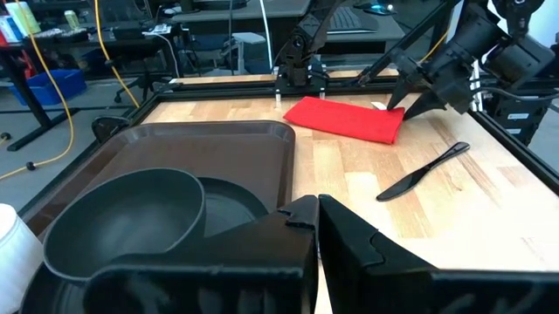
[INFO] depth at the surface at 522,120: 70 cm
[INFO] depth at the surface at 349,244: 7 cm
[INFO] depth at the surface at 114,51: 184 cm
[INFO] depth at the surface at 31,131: 252 cm
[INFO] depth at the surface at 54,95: 278 cm
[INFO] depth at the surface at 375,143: 52 cm
